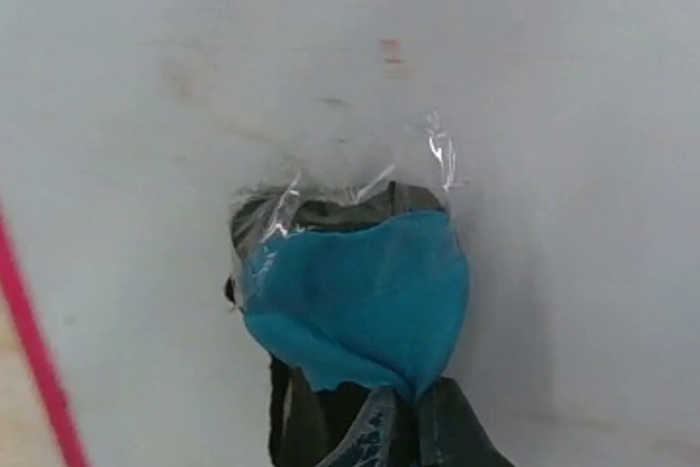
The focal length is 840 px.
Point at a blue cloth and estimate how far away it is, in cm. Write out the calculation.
Position in the image: (358, 294)
Edges: (245, 305), (465, 305)
Size in the image = 465 - 245 = 220 px
True size ≈ 3.4 cm
Distance from the camera = focal length · true size / size in the image = 840 · 3.4 / 220 = 13.0 cm
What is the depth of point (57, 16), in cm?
12.4
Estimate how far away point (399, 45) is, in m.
0.122
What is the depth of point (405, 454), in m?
0.108
